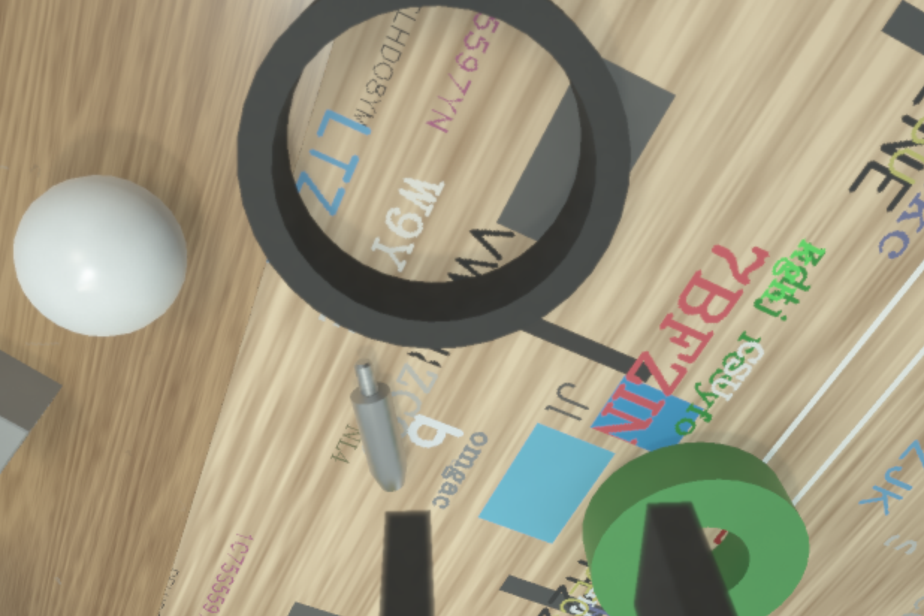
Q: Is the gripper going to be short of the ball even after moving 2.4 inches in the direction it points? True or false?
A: True
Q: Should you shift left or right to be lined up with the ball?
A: left
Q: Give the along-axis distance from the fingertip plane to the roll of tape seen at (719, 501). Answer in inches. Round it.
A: 5
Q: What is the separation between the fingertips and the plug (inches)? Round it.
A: 6
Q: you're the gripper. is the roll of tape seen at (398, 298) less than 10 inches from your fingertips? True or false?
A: True
